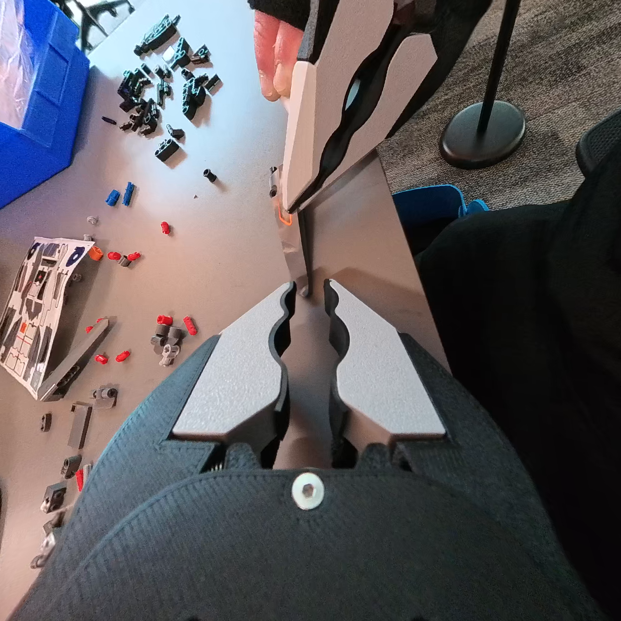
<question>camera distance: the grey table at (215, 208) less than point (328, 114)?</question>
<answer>No.</answer>
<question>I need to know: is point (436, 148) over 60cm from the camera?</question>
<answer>Yes.</answer>
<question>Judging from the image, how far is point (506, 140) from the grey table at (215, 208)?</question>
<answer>About 102.5cm.</answer>
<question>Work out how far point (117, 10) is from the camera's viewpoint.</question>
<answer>About 238.0cm.</answer>
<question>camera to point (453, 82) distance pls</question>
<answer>About 97.3cm.</answer>
